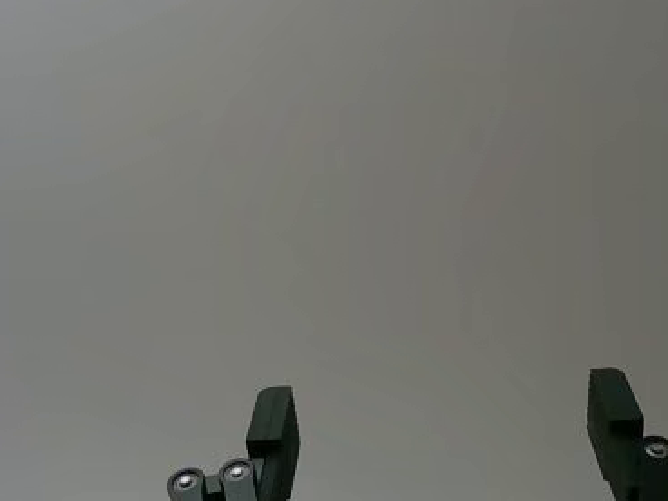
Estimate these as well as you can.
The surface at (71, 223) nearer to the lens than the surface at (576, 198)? No
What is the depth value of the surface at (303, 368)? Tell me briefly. Around 53.3 cm.
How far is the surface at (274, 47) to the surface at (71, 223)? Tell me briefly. Looks like 22.3 cm.
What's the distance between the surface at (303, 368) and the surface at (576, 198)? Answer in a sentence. I'd say 23.4 cm.
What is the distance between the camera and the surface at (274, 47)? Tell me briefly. Close to 46.6 cm.
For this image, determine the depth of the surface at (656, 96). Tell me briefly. Roughly 38.2 cm from the viewpoint.
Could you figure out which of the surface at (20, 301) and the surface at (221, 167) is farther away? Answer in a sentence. The surface at (20, 301), it's more distant.
